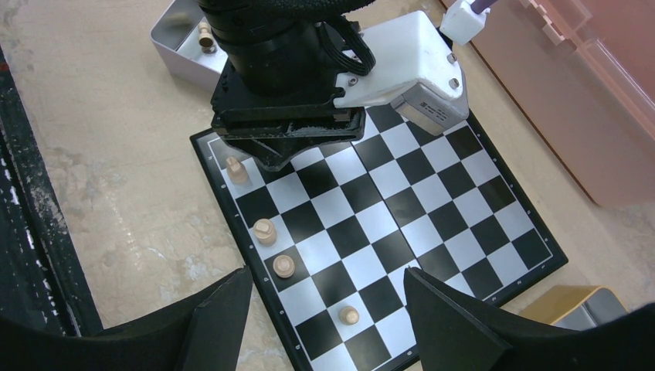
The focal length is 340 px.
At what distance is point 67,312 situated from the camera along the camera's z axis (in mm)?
288

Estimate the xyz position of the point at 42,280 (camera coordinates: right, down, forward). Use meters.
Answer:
(-0.256, 0.080, 0.291)

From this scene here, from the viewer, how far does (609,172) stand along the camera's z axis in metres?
0.33

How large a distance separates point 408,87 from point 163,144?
0.27m

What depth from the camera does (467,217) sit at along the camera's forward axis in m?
0.34

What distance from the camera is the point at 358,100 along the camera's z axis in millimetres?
184

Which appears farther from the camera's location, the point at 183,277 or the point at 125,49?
the point at 125,49

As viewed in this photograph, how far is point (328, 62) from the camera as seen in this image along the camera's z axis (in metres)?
0.20

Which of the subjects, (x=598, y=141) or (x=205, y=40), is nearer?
(x=598, y=141)

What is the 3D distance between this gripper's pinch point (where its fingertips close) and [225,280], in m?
0.05

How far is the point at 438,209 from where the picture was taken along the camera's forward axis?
0.33 meters

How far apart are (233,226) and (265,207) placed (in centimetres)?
3.4

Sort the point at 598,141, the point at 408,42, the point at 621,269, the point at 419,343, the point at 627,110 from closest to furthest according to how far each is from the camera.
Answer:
the point at 419,343
the point at 408,42
the point at 627,110
the point at 598,141
the point at 621,269

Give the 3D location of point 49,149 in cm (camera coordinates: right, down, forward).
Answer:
(-27.9, -3.9, 32.5)

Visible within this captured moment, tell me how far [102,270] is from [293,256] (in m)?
0.17

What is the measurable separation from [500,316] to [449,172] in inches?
11.03

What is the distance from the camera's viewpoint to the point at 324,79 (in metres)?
0.19

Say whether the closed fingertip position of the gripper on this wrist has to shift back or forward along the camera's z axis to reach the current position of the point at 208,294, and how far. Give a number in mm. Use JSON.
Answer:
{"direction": "back", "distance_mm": 44}

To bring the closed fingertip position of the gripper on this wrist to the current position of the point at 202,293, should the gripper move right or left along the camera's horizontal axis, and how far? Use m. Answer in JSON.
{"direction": "left", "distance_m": 0.039}

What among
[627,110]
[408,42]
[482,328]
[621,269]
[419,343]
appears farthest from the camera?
[621,269]

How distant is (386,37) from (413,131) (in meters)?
0.18

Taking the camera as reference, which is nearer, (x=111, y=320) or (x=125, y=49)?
(x=111, y=320)

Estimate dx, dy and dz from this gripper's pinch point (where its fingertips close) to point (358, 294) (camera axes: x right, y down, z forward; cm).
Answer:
(2.5, 5.9, 15.8)

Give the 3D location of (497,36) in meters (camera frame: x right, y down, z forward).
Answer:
(0.181, -0.169, 0.367)

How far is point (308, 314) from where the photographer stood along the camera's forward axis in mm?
294

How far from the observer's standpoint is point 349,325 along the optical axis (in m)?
0.29

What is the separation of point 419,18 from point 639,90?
0.721ft
